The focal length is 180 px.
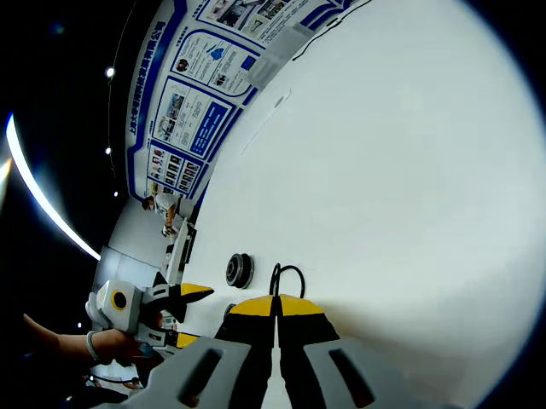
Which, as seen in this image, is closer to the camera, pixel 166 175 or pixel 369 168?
pixel 369 168

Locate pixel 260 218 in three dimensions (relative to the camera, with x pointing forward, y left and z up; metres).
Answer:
(0.242, 0.021, -0.010)

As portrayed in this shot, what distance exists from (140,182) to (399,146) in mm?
4428

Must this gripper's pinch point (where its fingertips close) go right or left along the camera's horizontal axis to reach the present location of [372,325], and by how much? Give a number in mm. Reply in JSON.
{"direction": "right", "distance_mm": 49}

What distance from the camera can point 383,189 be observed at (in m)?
0.10

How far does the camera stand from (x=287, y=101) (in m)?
0.36

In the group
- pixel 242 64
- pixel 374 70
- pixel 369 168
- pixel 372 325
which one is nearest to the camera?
pixel 372 325

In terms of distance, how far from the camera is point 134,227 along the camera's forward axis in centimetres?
350.0

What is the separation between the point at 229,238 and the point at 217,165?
0.79 m

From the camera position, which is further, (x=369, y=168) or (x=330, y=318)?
(x=369, y=168)

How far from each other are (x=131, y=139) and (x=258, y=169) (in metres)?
3.34

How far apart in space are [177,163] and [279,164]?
10.365 ft

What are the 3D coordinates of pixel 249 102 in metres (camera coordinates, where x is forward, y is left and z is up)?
(1.964, 0.336, 1.362)

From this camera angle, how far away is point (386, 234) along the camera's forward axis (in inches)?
3.60

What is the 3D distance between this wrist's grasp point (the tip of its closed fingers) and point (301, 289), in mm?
16

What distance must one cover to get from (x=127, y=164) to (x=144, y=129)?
46.75 inches

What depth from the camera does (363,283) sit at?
9.2 centimetres

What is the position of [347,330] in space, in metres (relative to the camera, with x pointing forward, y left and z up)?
(0.085, -0.043, -0.072)

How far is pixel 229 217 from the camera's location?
36.9cm

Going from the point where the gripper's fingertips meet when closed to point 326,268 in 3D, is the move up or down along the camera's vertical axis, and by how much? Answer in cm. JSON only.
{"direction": "up", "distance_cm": 2.0}

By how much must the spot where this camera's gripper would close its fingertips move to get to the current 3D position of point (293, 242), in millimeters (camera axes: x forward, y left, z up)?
(38, -12, 33)

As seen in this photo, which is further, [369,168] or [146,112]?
[146,112]

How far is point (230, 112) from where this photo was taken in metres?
2.07

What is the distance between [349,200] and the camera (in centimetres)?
12.7

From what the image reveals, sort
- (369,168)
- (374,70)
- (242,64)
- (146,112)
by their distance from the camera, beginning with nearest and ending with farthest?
(369,168)
(374,70)
(242,64)
(146,112)

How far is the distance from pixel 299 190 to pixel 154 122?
293.5cm

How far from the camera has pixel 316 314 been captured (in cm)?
8.3
